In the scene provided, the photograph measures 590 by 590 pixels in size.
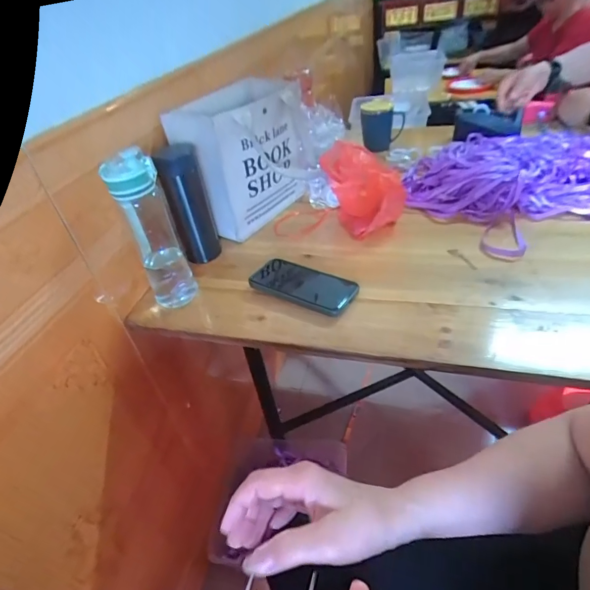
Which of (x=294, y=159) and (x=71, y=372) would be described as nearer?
(x=71, y=372)

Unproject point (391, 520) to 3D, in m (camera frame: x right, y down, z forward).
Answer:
(0.072, 0.167, 0.296)

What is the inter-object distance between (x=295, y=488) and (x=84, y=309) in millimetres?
403

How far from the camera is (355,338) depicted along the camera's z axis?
1.743ft

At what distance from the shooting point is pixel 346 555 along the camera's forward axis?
27.8 cm

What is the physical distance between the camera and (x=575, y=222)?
681 millimetres

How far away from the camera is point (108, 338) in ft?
1.969

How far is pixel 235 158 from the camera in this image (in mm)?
700

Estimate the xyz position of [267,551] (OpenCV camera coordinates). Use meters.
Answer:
(-0.019, 0.182, 0.282)

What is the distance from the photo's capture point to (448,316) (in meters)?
0.538

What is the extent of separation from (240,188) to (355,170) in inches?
8.27

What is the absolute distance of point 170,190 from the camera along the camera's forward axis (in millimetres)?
645

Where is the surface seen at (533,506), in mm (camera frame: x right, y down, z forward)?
(201, 179, 335)

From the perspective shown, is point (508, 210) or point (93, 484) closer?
point (93, 484)

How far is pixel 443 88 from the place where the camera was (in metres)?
2.287

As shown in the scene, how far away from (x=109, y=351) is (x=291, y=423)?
2.158 ft

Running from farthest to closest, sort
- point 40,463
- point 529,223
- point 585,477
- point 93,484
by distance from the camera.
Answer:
point 529,223 > point 93,484 > point 40,463 > point 585,477

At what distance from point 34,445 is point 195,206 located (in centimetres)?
41.5

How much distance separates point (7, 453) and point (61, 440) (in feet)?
0.277

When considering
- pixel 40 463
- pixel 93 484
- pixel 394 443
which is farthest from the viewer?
pixel 394 443

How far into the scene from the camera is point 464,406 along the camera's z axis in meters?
1.034

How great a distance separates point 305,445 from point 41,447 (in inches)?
29.72

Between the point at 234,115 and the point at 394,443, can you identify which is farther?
the point at 394,443
